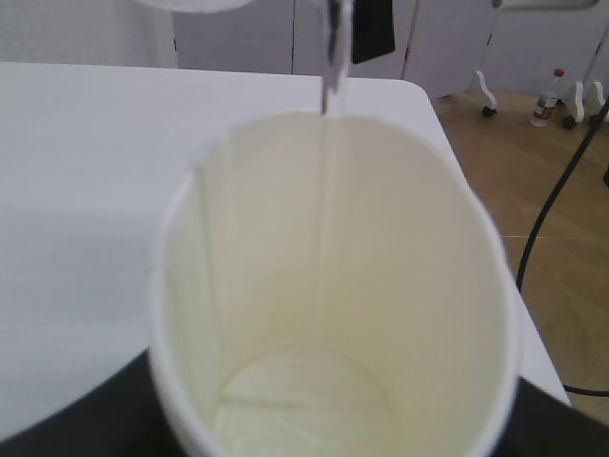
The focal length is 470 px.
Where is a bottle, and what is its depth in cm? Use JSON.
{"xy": [546, 102], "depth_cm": 176.7}
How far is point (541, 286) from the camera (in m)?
1.161
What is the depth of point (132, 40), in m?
1.204
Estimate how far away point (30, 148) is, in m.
0.367
